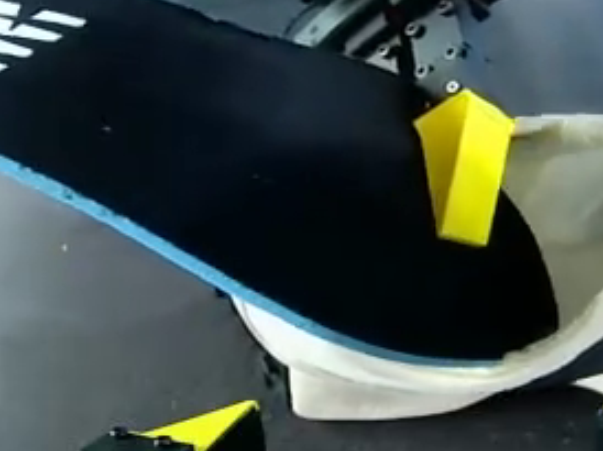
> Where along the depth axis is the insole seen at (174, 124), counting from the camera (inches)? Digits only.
3.6
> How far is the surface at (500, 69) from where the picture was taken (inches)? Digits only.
10.7
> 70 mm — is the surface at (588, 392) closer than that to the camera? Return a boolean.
false
